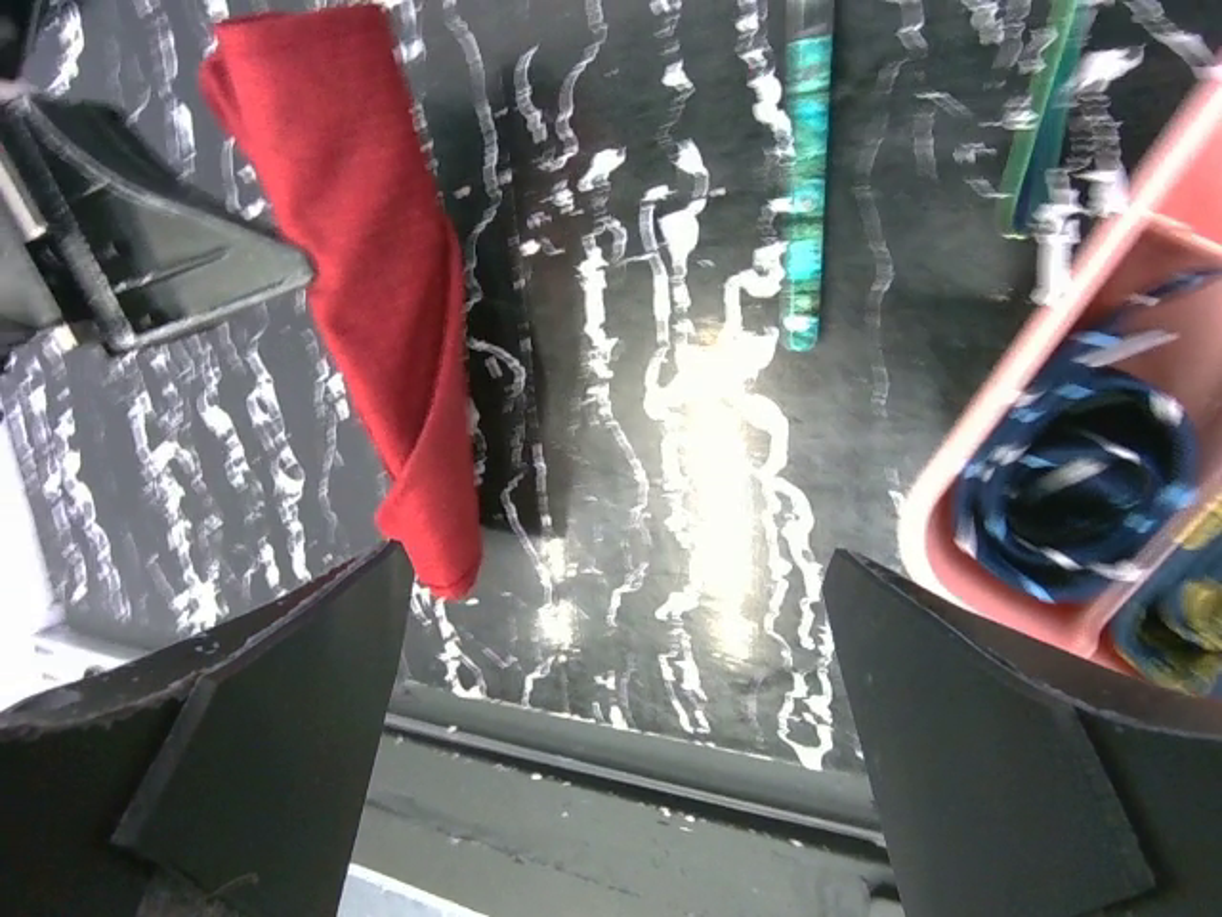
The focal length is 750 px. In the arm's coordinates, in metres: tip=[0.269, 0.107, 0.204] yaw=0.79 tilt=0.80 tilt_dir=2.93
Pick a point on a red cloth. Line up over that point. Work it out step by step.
Red cloth: at (308, 90)
Going straight down, the gripper lands at: (838, 425)
Offset right in the picture ≈ -0.178 m
Offset up in the picture ≈ 0.130 m
Picture right, in the arm's axes = (cos(yaw), sin(yaw)) = (cos(0.79), sin(0.79)) = (0.704, 0.710)
Picture up, in the arm's axes = (-sin(yaw), cos(yaw)) = (-0.710, 0.704)
Move = offset right * picture right + offset up * picture up = -0.178 * (0.704, 0.710) + 0.130 * (-0.710, 0.704) = (-0.218, -0.035) m
Goal = tip + move = (0.269, 0.107) + (-0.218, -0.035) = (0.051, 0.072) m
Distance to move = sqrt((-0.218)^2 + (-0.035)^2) = 0.221 m
Lined up before the move (within 0.02 m)? 0.221 >= 0.02, so no
